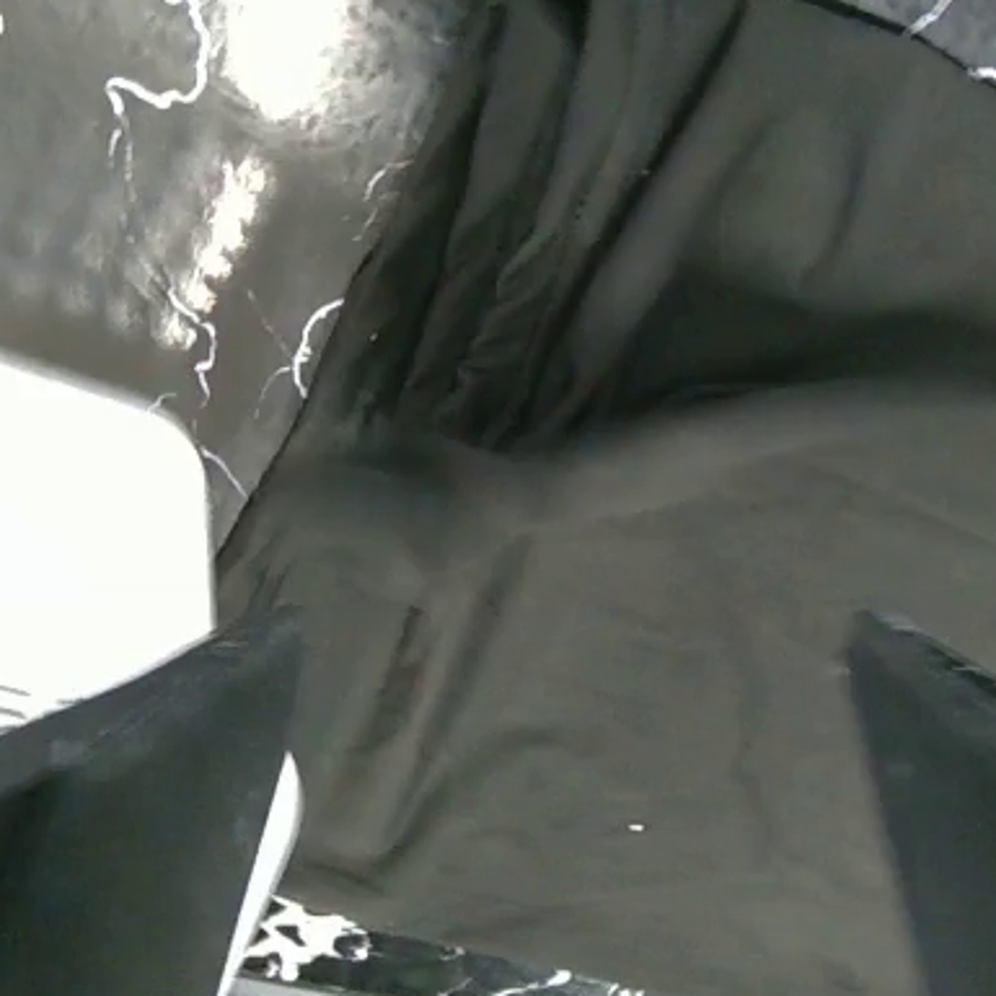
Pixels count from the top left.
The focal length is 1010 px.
[request] To get my fingers lined up with the black cloth at (x=748, y=332), which way and how far do I move sideways?
[reply] Right: 0.038 m.
[request] How far ahead of your fingertips is the black cloth at (x=748, y=332), counting only the way the gripper faces?
[reply] Around 0.091 m.
